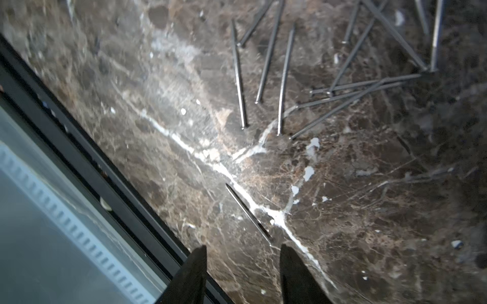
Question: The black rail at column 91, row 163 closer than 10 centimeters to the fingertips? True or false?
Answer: False.

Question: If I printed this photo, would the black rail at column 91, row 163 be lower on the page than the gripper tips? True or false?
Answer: False.

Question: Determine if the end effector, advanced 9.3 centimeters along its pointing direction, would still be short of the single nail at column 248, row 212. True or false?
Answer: False.

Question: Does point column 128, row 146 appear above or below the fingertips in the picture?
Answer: Above.

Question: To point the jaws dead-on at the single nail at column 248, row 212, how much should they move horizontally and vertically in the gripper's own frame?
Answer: Right 0.6 centimeters, down 3.6 centimeters.

